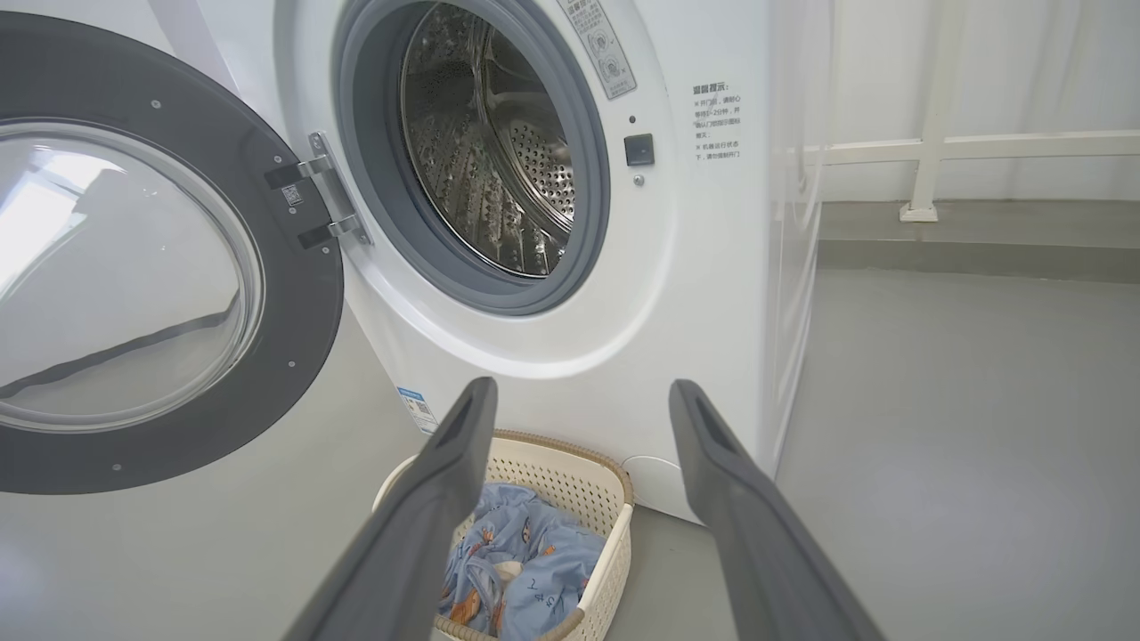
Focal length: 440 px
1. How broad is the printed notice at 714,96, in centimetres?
about 2.9 cm
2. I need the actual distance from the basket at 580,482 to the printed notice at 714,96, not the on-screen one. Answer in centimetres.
about 44.2 cm
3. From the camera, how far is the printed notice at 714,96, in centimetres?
about 27.2 cm
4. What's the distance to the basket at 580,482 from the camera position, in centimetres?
about 56.0 cm
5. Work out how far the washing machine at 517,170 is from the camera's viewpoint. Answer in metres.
about 0.804 m
